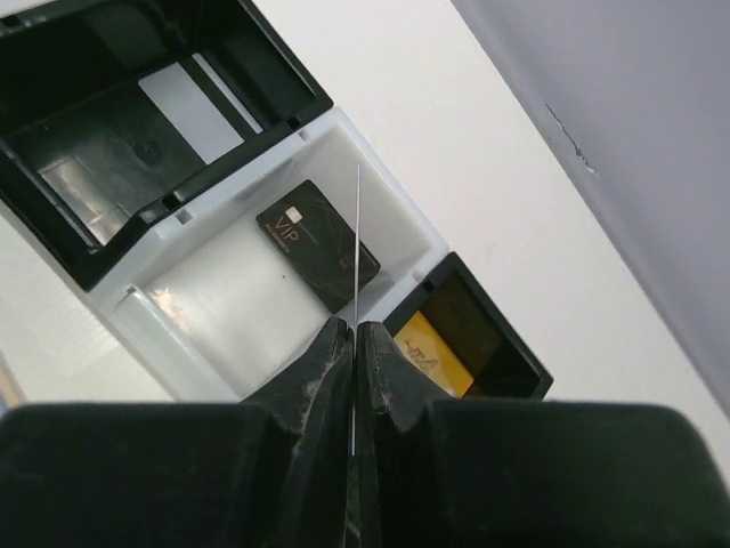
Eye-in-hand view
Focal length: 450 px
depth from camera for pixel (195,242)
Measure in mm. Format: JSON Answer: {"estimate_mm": 280}
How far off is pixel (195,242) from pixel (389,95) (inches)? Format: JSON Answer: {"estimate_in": 9.1}
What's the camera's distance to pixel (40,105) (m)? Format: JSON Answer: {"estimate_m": 0.266}
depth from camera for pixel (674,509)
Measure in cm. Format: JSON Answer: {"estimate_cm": 2.9}
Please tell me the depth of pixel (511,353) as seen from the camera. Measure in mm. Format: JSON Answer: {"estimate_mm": 316}
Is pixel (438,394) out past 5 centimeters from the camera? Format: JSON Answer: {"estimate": true}
